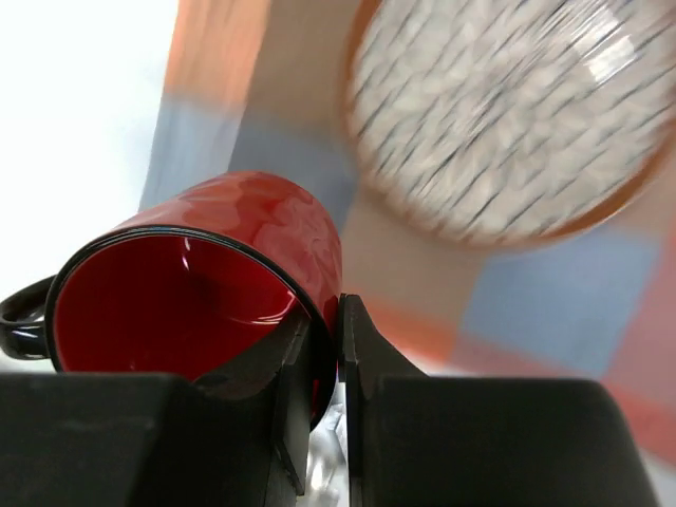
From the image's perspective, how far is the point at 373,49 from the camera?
0.284m

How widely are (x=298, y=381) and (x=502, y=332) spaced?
24.2 cm

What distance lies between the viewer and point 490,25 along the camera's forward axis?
26.6 centimetres

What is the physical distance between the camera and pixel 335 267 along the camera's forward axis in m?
0.151

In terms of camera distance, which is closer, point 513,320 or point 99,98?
point 513,320

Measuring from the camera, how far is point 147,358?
5.81 inches

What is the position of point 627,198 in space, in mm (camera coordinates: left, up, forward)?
(-181, 34, 265)

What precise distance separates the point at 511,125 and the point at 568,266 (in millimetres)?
104

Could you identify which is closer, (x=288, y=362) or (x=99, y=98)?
(x=288, y=362)

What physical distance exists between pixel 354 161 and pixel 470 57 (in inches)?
4.07

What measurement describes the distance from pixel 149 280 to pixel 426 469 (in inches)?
5.74

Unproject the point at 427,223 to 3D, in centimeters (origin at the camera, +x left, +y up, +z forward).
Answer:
(-5.7, 1.9, 29.8)

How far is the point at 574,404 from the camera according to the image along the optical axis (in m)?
0.032

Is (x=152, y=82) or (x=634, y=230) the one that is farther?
(x=152, y=82)

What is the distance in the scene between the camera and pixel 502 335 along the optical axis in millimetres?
299

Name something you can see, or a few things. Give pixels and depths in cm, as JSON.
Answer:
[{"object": "mug", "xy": [202, 286], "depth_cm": 17.6}]

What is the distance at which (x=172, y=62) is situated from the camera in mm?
317

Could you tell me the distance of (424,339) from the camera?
30.9cm
